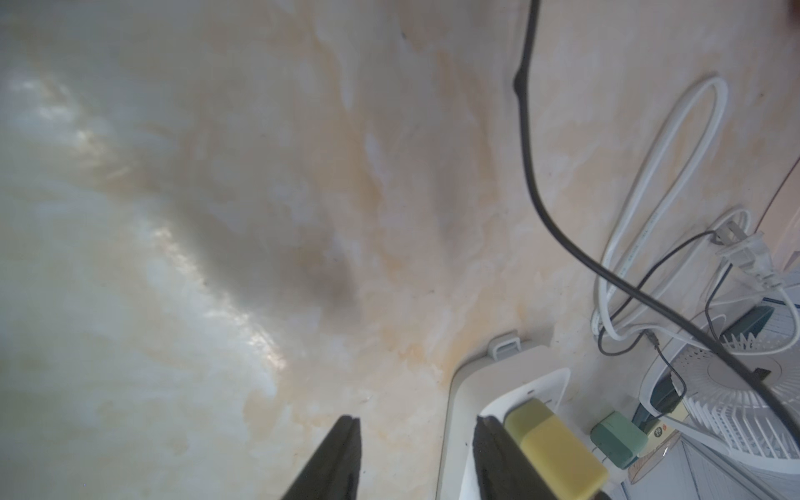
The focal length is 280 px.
From the jaws, how far left or right is the adapter near [553, 446]?

right by 80 millimeters

Do I correct left or right to get aligned with the small white fan near [736, 389]?

right

In a straight line, how far is the green plug near [618, 439] from the fingertips?

368 millimeters

I want to know how far the small white fan near [736, 389] is from the camera.

288 millimeters

how far up or down should you move the gripper, in its own frame, to line up on the adapter near [553, 446]?

down by 64 millimeters

